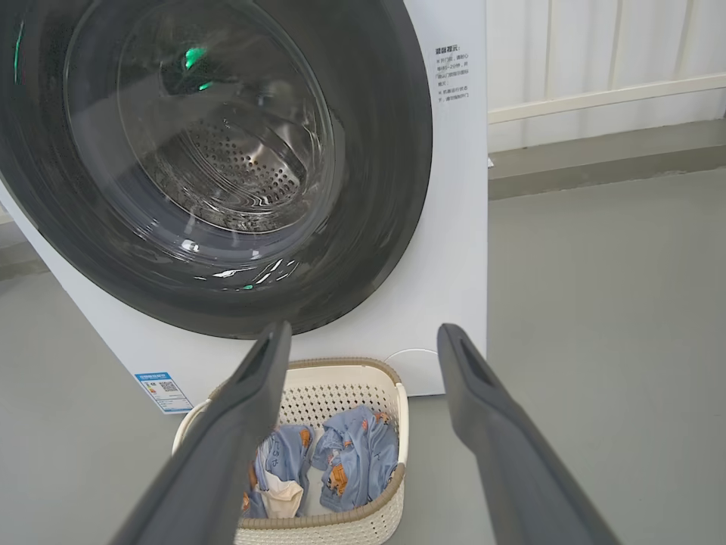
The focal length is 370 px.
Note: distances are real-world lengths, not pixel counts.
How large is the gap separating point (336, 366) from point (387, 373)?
81 mm

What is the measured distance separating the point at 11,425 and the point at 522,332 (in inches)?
40.31

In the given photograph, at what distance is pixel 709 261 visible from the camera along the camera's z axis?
0.740 m

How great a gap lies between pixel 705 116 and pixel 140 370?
1688mm

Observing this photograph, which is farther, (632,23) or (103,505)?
(632,23)

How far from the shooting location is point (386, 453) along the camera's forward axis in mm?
456

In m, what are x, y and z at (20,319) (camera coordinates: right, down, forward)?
(-1.056, 0.146, 1.089)

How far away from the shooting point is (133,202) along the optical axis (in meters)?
0.438

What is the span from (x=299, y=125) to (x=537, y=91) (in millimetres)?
981

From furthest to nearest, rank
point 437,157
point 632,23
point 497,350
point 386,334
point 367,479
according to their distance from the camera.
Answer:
point 632,23
point 497,350
point 386,334
point 367,479
point 437,157

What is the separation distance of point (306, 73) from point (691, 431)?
0.636 meters

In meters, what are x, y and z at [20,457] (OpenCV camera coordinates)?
(-0.625, 0.338, 0.635)

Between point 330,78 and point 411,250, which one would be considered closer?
point 330,78

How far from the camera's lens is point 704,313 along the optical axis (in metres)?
0.636

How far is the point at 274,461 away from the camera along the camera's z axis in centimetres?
46.5

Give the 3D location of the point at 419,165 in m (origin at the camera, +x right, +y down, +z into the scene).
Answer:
(0.051, -0.095, 0.337)

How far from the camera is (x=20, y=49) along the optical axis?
0.317 metres

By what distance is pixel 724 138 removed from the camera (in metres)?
1.043

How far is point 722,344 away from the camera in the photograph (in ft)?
1.899

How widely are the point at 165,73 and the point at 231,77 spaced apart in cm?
6.9

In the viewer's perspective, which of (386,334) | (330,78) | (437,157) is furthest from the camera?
(386,334)

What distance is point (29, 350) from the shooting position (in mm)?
939
